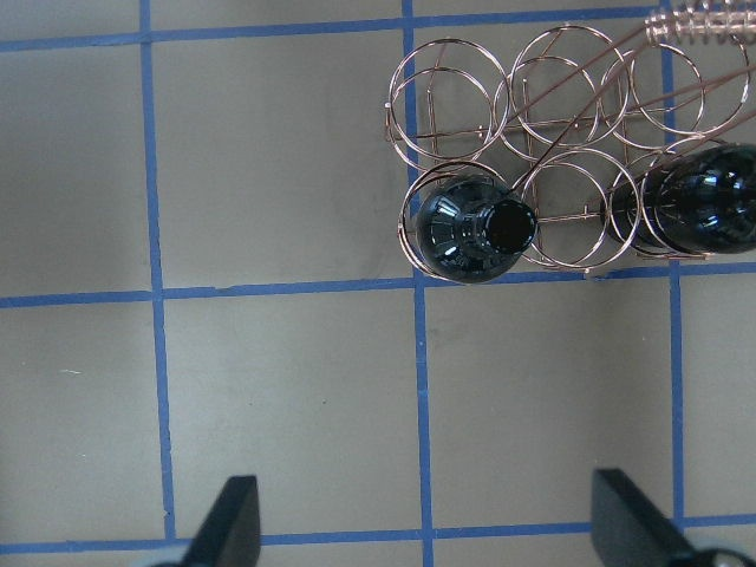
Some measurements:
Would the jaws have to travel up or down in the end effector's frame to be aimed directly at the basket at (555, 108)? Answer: up
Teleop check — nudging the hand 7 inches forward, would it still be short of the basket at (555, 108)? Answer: yes
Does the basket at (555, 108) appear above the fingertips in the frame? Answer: yes
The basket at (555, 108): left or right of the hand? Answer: right
